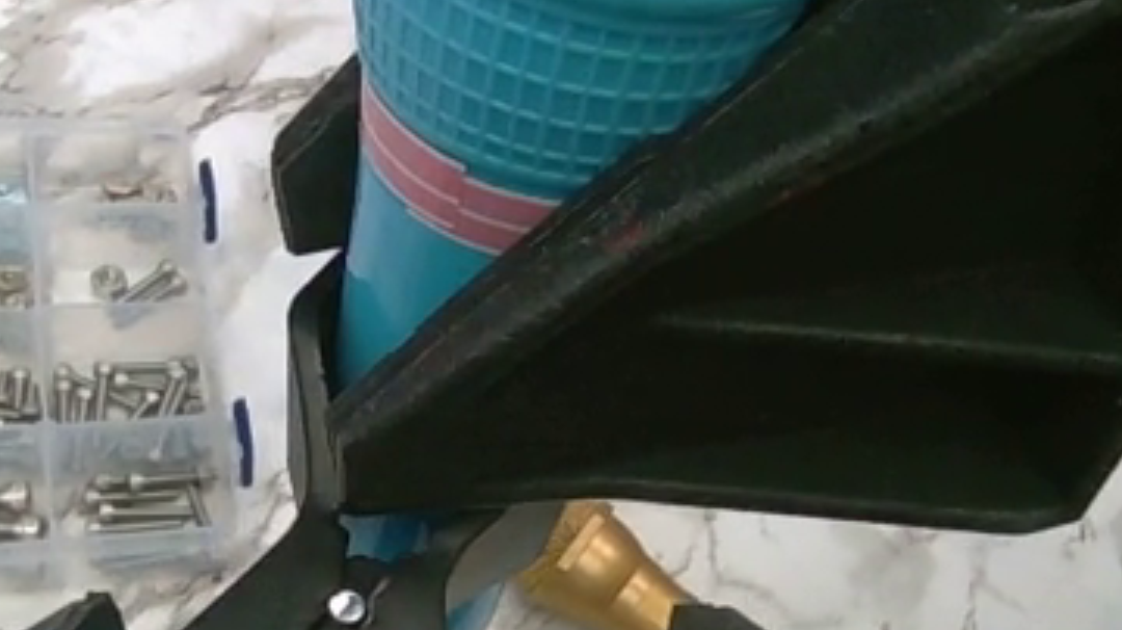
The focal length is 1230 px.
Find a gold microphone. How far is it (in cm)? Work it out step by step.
Pixel: (596, 578)
Edge pixels: (589, 629), (641, 543)
Size in pixels = √((641 − 589)² + (629 − 543)²) = 100 px
Real size ≈ 3.8 cm
Distance from the camera = focal length × real size / size in pixels = 1230 × 3.8 / 100 = 46.7 cm
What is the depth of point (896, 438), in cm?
13.3
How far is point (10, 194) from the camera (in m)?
0.519
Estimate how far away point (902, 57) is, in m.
0.095
